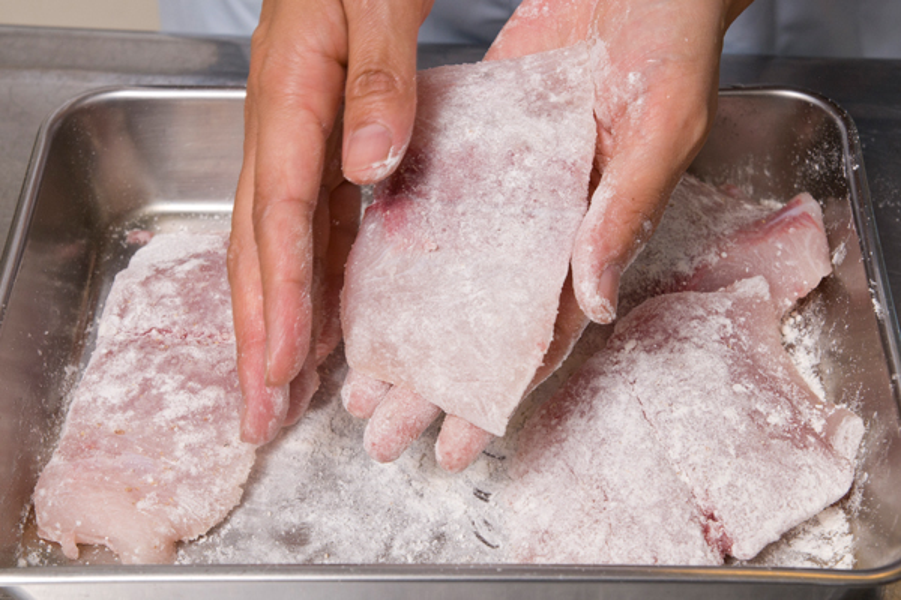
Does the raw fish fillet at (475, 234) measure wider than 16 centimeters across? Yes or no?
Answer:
no
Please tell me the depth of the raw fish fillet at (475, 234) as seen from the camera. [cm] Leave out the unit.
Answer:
35.3
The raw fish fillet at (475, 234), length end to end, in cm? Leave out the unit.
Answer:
11.8
